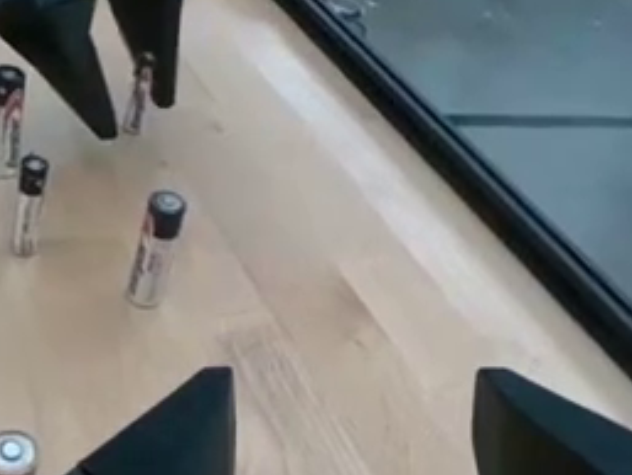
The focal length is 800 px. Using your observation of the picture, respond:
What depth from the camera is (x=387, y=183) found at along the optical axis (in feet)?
1.39

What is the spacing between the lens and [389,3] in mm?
2779

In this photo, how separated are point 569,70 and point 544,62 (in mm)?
98

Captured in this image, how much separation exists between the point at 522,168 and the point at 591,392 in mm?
1896

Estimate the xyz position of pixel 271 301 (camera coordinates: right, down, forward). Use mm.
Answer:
(-18, 26, 324)

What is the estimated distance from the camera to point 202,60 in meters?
0.47

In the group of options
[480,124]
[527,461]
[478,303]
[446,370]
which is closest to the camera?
[527,461]

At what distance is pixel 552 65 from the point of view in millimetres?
2794

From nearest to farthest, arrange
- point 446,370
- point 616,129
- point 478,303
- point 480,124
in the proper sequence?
point 446,370 → point 478,303 → point 480,124 → point 616,129

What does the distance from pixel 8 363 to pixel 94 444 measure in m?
0.04

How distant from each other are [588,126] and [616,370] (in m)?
2.30

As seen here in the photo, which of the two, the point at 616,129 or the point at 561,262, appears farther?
the point at 616,129

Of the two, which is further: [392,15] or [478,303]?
[392,15]

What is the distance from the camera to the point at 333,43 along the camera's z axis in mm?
521

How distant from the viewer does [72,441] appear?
0.798ft

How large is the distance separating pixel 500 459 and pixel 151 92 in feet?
1.07

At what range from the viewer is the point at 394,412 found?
0.30 m

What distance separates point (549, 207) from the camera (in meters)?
2.06

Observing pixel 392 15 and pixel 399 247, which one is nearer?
pixel 399 247

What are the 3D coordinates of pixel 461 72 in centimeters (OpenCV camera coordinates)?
(44.9, -51.3, 251.7)

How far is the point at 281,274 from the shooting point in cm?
33.8

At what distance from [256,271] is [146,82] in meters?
0.12

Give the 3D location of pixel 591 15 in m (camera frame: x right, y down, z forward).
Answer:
(1.145, -0.923, 3.386)
